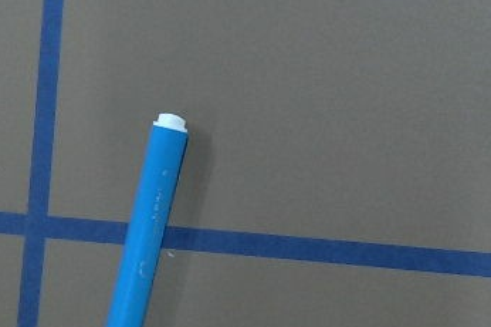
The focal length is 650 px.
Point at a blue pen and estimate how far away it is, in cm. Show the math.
Position in the image: (138, 263)
Opposite edges: (119, 264), (155, 273)
Span in the image = √((155 − 119)² + (273 − 264)²) = 37 px
Physical span ≈ 1.5 cm
Depth = focal length × physical span ÷ span in the image = 650 × 1.5 ÷ 37 = 26.4 cm
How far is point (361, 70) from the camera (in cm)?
28.2
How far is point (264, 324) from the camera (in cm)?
28.2
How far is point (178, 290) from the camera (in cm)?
28.8
